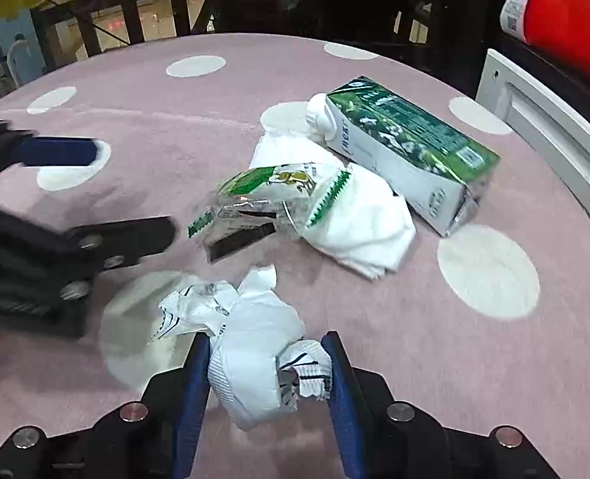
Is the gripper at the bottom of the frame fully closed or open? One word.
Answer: Open
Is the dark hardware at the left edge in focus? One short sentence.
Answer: No, it's blurry compared with the items on the table.
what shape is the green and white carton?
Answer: Rectangular box with a round cap
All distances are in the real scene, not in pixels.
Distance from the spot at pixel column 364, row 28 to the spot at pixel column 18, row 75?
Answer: Approx. 101.8 centimetres
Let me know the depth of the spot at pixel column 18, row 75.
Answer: Approx. 61.4 centimetres
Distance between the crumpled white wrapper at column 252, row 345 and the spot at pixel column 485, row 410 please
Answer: Approx. 11.9 centimetres
